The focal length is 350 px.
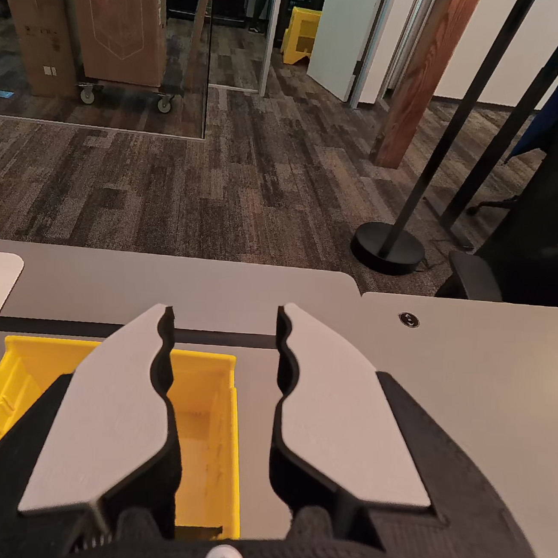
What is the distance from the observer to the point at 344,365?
0.097 m

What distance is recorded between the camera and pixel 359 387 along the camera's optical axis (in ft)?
0.292

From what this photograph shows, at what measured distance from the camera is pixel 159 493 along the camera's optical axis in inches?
2.53

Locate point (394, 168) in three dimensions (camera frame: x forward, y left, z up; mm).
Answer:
(2963, -846, 800)

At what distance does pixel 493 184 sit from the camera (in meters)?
3.124

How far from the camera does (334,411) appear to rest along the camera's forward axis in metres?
0.080

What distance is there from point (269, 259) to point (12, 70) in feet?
10.140

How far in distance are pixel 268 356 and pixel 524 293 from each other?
2.953 ft

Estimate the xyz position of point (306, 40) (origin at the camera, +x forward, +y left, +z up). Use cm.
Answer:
(479.8, -26.2, 284.8)

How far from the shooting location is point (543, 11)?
14.135ft

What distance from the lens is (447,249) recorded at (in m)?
2.216

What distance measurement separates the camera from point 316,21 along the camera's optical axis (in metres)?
4.680

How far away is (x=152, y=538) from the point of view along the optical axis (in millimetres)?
48

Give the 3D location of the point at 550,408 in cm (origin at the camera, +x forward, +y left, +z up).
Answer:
(55.5, -39.7, -20.1)

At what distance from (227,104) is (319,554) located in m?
3.694

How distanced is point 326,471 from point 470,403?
55.0cm
